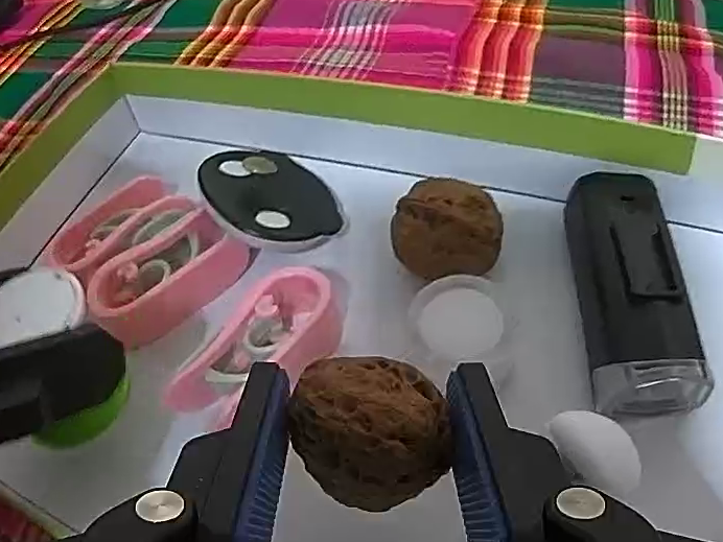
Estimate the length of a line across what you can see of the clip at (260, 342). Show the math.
True span ≈ 5.3 cm
Opposite edges: (169, 408), (335, 289)
Apparent span = √((335 − 169)² + (408 − 289)²) = 204 px
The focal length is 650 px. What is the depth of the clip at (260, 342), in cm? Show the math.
Distance = focal length × true span / apparent span = 650 × 5.3 / 204 = 16.9 cm
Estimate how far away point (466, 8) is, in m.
0.28
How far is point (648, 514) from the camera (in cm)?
12.4
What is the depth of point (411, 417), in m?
0.10
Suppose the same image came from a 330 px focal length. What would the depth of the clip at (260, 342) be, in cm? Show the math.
Distance = focal length × true span / apparent span = 330 × 5.3 / 204 = 8.6 cm
